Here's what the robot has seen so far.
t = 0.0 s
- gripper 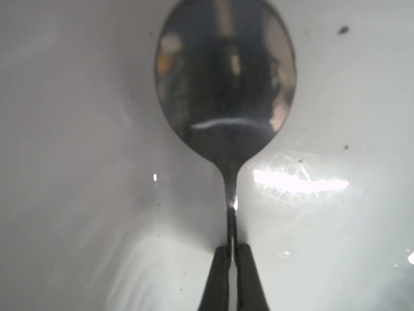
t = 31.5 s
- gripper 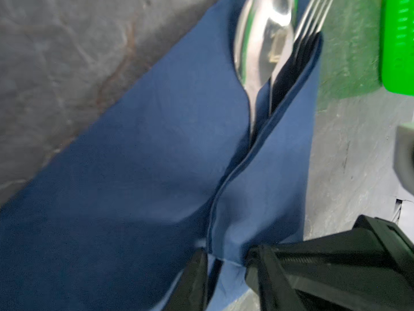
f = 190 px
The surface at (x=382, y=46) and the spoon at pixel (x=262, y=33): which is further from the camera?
surface at (x=382, y=46)
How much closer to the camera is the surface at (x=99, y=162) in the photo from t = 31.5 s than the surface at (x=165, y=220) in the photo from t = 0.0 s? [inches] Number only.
0.9
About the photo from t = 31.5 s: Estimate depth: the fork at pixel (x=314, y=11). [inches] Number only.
4.8
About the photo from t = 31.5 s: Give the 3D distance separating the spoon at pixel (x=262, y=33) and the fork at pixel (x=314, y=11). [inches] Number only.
2.8
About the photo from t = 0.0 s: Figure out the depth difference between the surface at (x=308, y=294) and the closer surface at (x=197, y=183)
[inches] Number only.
1.5
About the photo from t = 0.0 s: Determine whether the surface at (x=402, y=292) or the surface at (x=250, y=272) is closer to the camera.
surface at (x=250, y=272)
